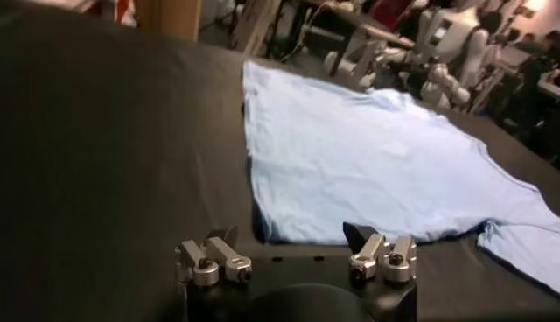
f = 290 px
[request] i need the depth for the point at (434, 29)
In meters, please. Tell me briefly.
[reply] 1.878 m.
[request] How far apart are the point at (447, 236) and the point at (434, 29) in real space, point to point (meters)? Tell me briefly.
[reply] Around 1.964 m.
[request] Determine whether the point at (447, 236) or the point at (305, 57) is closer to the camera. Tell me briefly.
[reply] The point at (447, 236) is closer to the camera.
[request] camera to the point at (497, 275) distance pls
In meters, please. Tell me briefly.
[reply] I'd say 0.344 m.
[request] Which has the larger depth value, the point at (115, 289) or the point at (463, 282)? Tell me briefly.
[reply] My answer is the point at (463, 282).
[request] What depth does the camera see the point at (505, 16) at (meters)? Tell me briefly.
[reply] 2.147 m, roughly.
